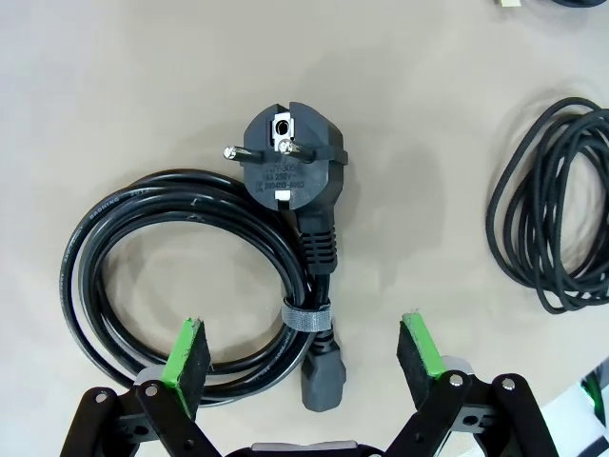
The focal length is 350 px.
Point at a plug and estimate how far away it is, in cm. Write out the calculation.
Position in the image: (292, 157)
Edges: (272, 209), (346, 154)
Size in the image = sqrt((346 - 272)^2 + (209 - 154)^2) = 92 px
Real size: about 3.2 cm
Distance = focal length * real size / size in the image = 350 * 3.2 / 92 = 12.2 cm
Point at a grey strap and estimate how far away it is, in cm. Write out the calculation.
Position in the image: (307, 321)
Edges: (281, 315), (331, 317)
Size in the image = sqrt((331 - 281)^2 + (317 - 315)^2) = 50 px
Real size: about 2.3 cm
Distance = focal length * real size / size in the image = 350 * 2.3 / 50 = 16.1 cm
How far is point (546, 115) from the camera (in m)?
0.14
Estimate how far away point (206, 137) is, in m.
0.14
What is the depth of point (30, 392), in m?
0.17
